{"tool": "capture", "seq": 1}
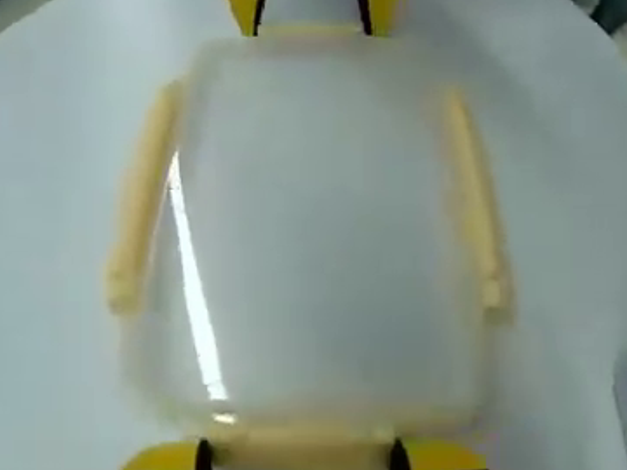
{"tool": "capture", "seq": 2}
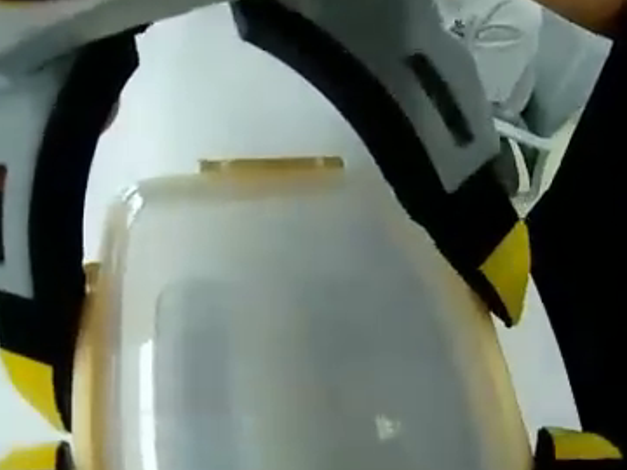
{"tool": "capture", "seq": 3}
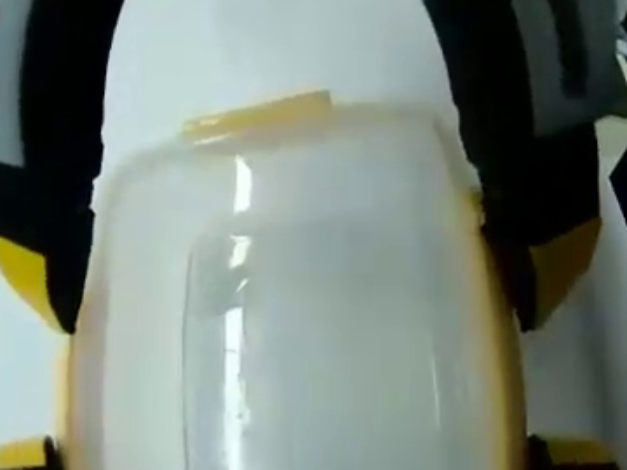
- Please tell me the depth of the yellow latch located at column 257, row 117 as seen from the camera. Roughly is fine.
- 0.23 metres
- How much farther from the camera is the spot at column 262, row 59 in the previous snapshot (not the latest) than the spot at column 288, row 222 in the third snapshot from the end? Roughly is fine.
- 0.21 metres
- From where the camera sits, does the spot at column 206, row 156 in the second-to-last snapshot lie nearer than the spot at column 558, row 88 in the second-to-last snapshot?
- yes
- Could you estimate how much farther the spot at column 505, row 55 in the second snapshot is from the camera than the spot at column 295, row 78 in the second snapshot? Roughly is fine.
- 0.31 metres
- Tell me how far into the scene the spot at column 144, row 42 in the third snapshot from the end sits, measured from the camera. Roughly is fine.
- 0.21 metres
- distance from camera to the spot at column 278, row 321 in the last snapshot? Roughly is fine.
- 0.17 metres
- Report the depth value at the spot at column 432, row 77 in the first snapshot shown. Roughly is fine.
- 0.19 metres
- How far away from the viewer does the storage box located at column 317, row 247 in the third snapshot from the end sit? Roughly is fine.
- 0.15 metres
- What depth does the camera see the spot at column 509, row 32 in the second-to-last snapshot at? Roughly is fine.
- 0.61 metres
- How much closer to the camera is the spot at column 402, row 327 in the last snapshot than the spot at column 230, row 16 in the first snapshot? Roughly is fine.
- 0.06 metres
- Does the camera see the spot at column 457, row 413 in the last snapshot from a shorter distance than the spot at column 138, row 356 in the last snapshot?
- yes
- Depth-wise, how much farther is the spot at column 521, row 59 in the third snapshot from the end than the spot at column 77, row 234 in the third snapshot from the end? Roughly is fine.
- 0.05 metres
